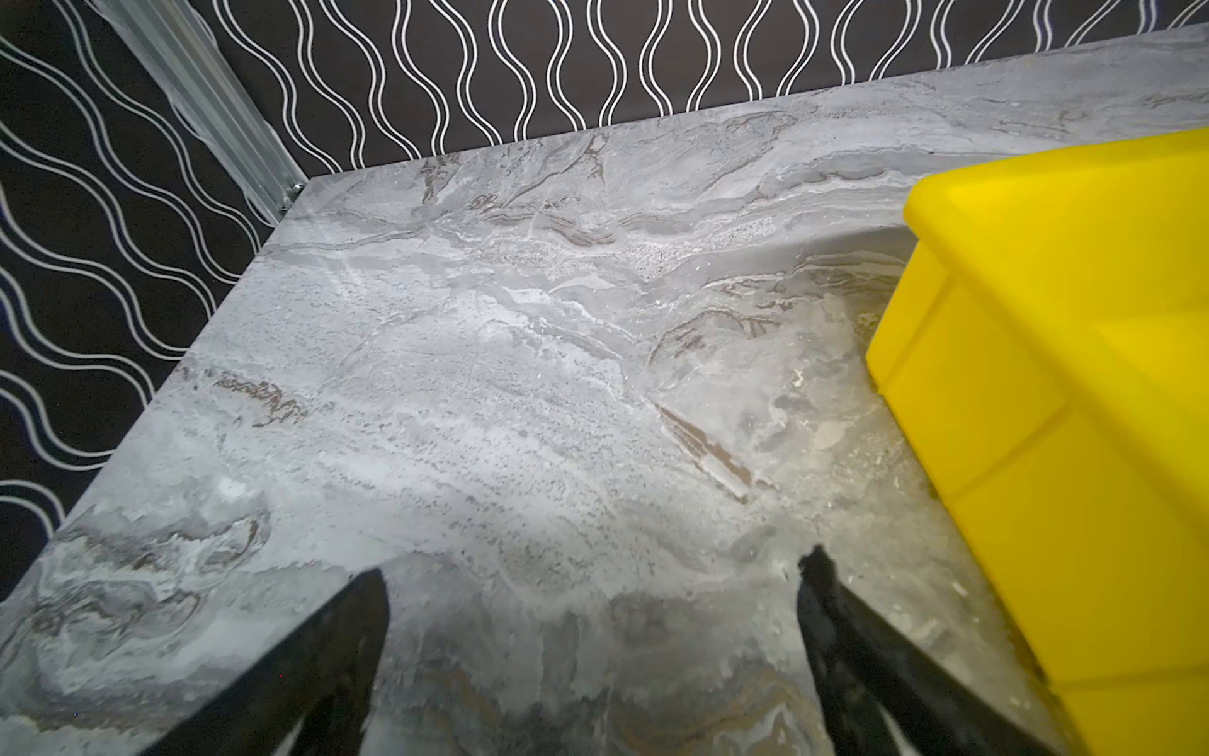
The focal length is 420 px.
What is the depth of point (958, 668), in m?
0.124
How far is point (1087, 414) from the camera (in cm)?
8.7
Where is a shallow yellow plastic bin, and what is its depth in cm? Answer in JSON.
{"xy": [1039, 350], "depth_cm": 9.7}
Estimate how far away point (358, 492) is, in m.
0.190
